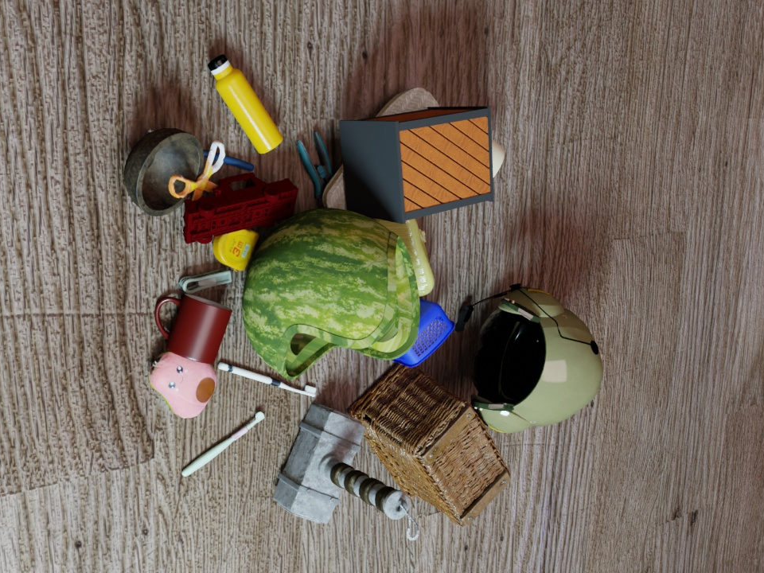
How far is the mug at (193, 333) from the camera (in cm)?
105.4
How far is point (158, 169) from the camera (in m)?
0.950
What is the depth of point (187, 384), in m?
1.043
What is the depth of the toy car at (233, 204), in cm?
104.1
